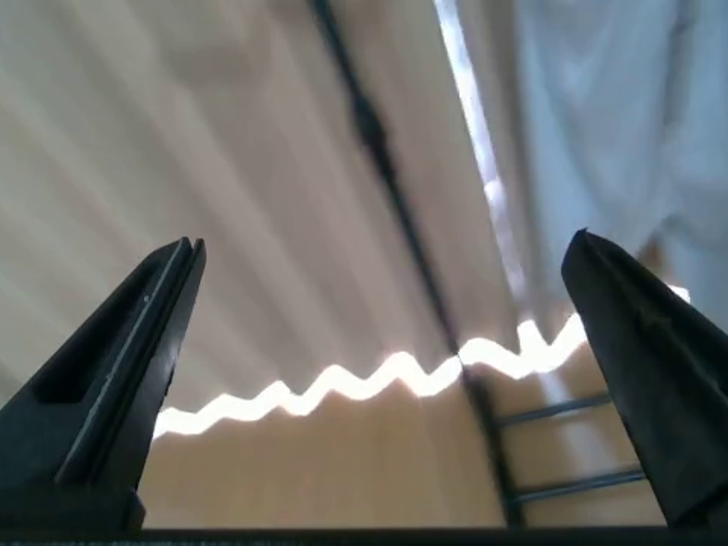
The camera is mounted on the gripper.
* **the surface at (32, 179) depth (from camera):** 813 millimeters.
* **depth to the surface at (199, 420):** 1393 millimeters.
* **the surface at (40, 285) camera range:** 993 millimeters.
